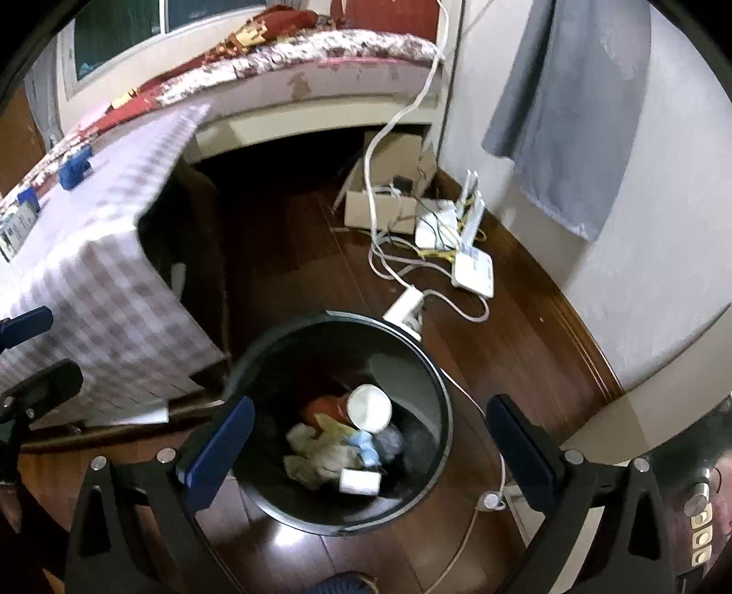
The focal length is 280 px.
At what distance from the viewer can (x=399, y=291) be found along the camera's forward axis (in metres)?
0.66

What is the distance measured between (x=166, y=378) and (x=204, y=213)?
1.682 ft

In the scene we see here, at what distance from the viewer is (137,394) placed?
290 millimetres

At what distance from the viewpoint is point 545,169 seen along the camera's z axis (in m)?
0.34

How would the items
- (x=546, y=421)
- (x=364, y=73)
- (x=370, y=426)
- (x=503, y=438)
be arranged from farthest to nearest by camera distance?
(x=364, y=73) → (x=546, y=421) → (x=370, y=426) → (x=503, y=438)

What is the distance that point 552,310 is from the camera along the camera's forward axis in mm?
608

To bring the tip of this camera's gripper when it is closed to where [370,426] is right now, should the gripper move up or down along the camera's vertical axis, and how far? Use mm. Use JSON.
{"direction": "down", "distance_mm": 130}

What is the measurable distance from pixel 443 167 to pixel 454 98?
0.890 feet

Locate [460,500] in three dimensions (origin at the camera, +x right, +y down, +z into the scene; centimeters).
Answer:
(16.3, 32.9, 40.0)

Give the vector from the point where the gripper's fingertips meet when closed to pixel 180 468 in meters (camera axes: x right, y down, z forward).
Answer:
(-0.055, 0.007, -0.071)

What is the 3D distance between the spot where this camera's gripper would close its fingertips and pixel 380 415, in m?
0.30

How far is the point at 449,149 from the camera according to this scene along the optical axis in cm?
81.4

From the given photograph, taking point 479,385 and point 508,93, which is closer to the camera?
point 508,93

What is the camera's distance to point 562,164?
30.5cm

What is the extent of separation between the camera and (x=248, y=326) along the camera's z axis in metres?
0.59

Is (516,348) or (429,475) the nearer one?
(429,475)

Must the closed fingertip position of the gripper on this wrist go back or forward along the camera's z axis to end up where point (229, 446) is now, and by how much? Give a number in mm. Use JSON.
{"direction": "back", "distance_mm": 48}

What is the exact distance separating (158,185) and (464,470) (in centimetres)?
61.1

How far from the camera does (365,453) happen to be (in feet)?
1.18

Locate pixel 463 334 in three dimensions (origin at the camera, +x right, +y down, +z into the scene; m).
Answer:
(0.209, 0.044, 0.598)

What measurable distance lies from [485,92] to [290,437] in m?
0.94

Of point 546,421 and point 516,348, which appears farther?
point 516,348

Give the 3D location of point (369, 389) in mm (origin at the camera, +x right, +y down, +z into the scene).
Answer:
(1, 113, 418)

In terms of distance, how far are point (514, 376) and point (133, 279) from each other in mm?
649

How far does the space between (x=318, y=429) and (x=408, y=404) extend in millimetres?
151

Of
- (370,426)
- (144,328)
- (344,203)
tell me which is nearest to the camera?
(144,328)

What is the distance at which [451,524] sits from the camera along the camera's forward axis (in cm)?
37.4
